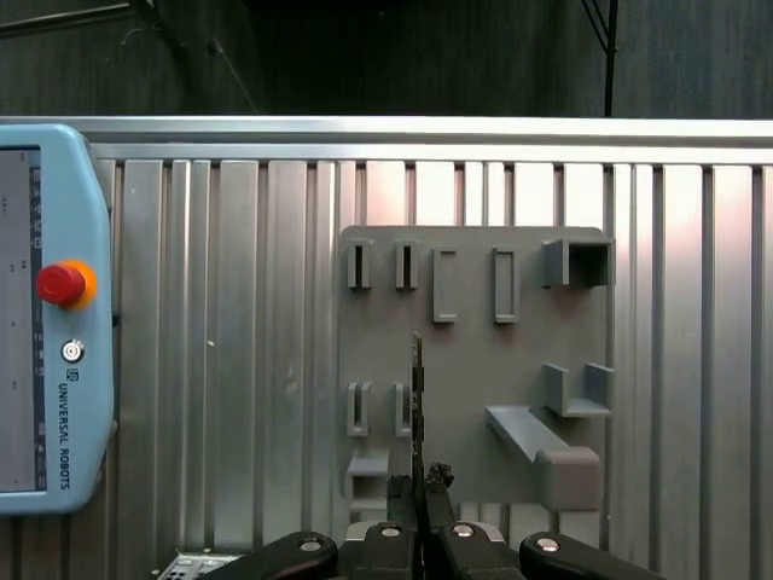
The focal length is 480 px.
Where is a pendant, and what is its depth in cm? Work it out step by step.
Location: (50, 314)
Endpoints: (57, 125), (57, 512)
Apparent size = 512 - 125 = 387 px
True size ≈ 28.9 cm
Distance = focal length · true size / apparent size = 480 · 28.9 / 387 = 35.8 cm
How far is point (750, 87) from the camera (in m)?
1.200
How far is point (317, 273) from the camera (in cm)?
38.3
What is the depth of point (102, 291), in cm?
35.4
